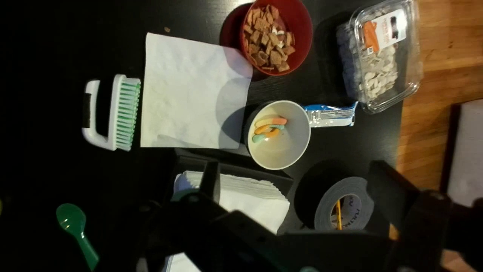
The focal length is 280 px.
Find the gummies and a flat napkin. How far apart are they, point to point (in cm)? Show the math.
Gummies: at (270, 122), depth ≈ 48.1 cm
Flat napkin: at (193, 94), depth ≈ 43.8 cm
Gap in the image plane ≈ 13.3 cm
Depth gap = 48.1 - 43.8 = 4.3 cm
Total distance = sqrt(gap in the image plane^2 + depth gap^2) = sqrt(13.3^2 + 4.3^2) = 14.0 cm
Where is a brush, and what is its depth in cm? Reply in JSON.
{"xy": [117, 113], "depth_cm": 37.0}
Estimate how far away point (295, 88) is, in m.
0.504
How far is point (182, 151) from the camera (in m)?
0.435
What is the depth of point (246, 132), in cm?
43.4
